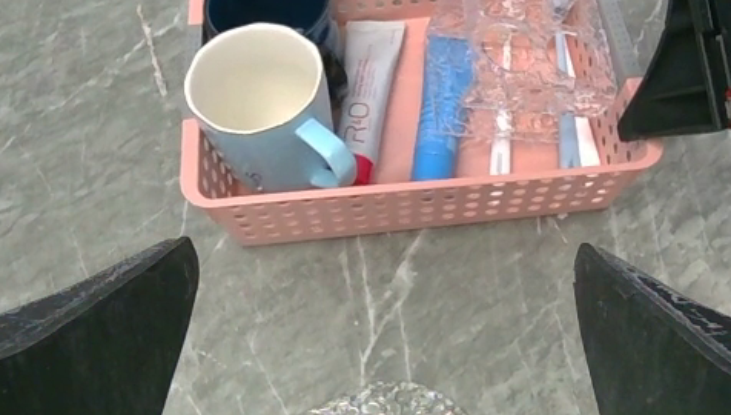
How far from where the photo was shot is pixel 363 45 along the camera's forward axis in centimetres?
53.3

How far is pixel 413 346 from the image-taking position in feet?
1.436

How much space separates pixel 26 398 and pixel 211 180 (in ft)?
1.165

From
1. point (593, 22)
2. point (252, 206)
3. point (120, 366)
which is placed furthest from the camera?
point (593, 22)

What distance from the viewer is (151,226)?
0.491 metres

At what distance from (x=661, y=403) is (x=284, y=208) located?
335 millimetres

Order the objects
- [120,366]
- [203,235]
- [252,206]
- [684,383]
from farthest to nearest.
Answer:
1. [203,235]
2. [252,206]
3. [120,366]
4. [684,383]

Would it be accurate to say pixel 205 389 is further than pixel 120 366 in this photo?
Yes

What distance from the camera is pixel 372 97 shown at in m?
0.504

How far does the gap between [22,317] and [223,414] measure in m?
0.348

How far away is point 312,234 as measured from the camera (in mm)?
463

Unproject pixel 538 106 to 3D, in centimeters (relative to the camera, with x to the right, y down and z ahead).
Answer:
(12.5, -7.3, 46.9)

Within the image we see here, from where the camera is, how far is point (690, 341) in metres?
0.087

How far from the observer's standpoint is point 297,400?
0.429 meters

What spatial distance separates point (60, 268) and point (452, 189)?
0.927 feet

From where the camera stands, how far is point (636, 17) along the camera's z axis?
1.780ft

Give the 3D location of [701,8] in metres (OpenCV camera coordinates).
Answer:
(0.172, -0.102, 0.323)

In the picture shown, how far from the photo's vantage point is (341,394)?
42.8cm

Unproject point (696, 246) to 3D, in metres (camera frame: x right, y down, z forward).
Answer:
(0.232, 0.027, 0.451)

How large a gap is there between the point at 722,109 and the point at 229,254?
32.7 cm

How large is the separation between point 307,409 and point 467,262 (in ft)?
0.470

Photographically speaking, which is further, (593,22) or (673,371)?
(593,22)
